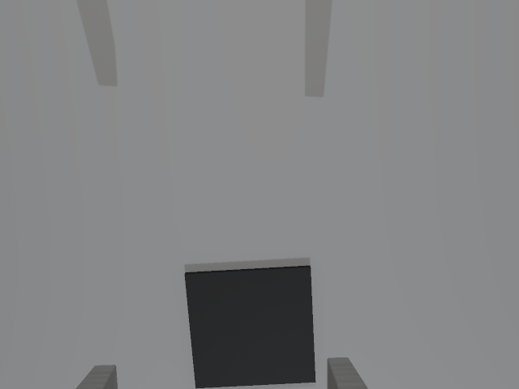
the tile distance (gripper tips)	6.7 centimetres
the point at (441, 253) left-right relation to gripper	right
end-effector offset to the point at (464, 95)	right by 11.1 centimetres; up by 10.5 centimetres; forward by 6.1 centimetres
